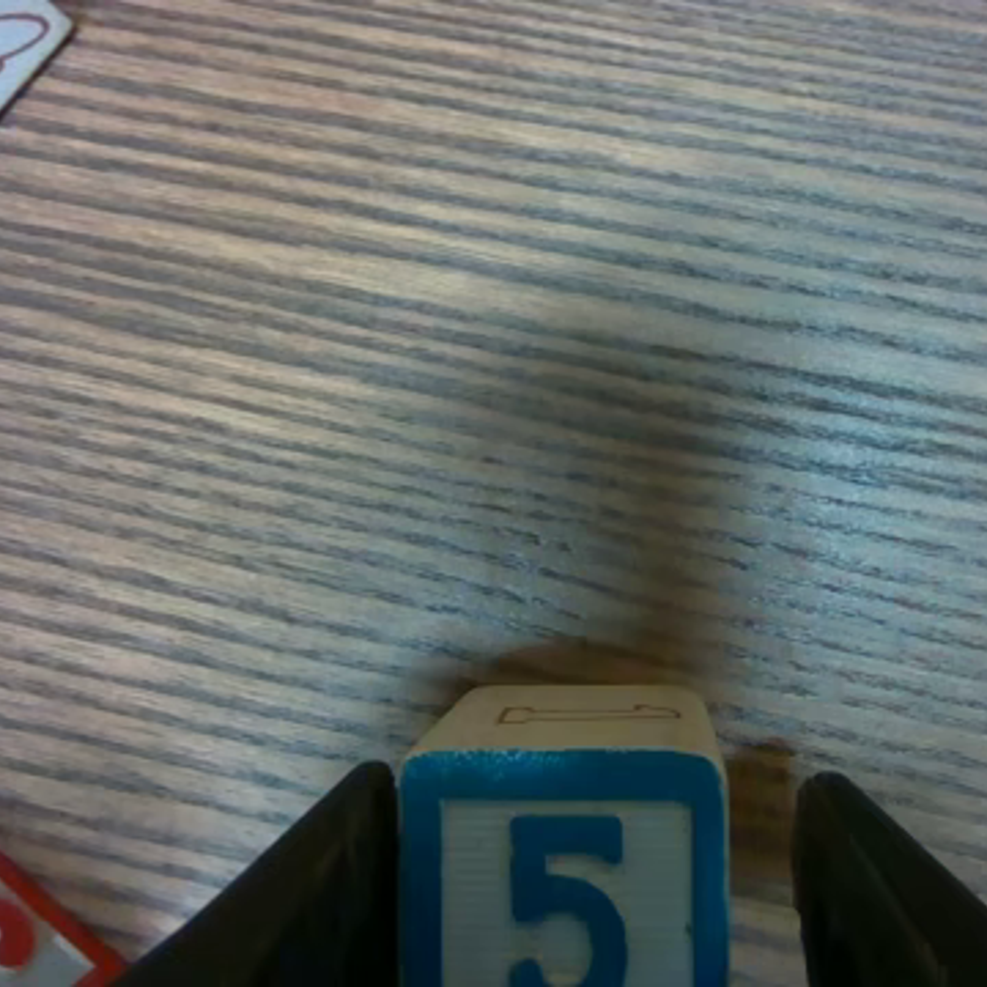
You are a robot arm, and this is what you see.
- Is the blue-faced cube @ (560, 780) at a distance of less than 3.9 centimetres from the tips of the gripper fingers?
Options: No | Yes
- Yes
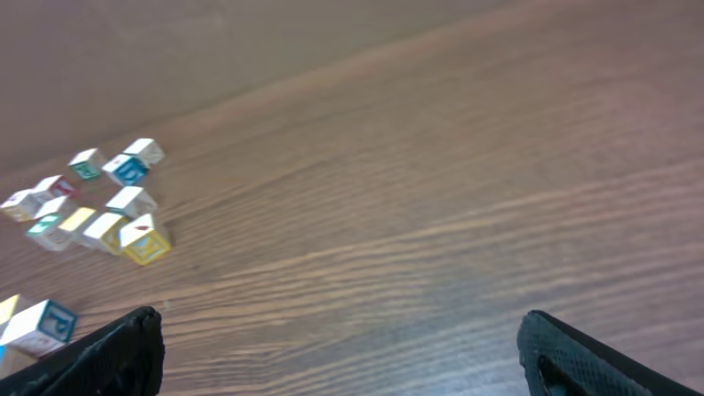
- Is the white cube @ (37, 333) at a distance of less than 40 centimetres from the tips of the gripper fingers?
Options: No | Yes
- Yes
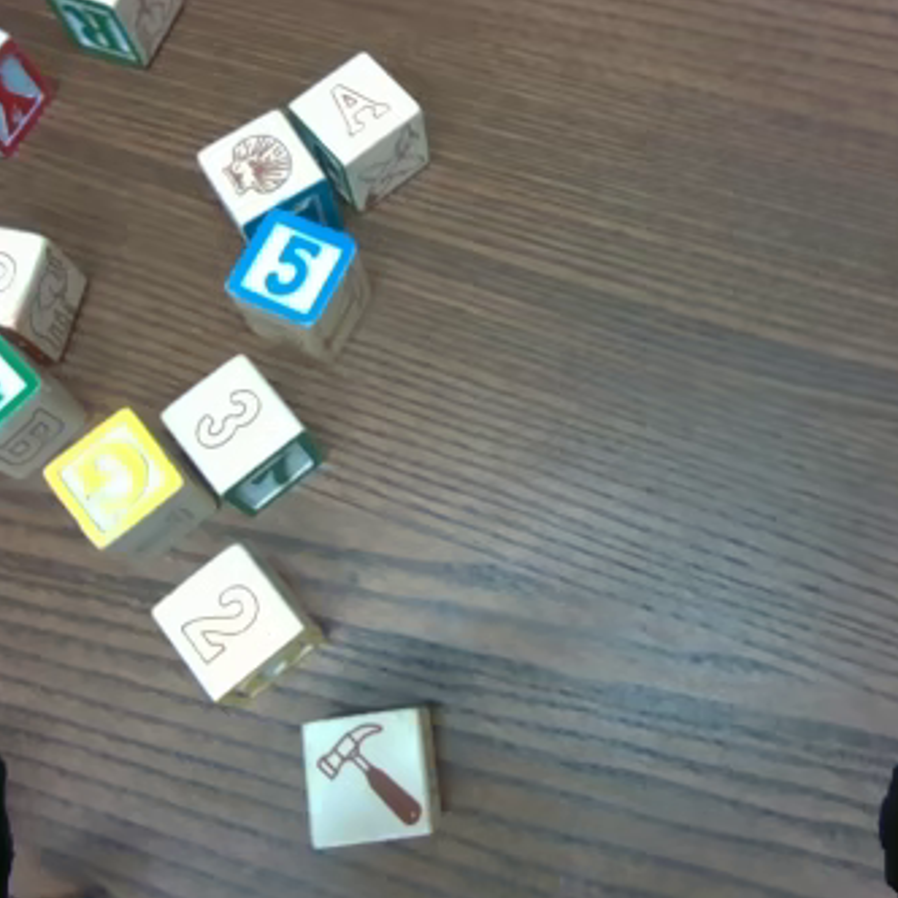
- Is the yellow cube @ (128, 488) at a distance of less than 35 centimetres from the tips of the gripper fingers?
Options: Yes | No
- Yes
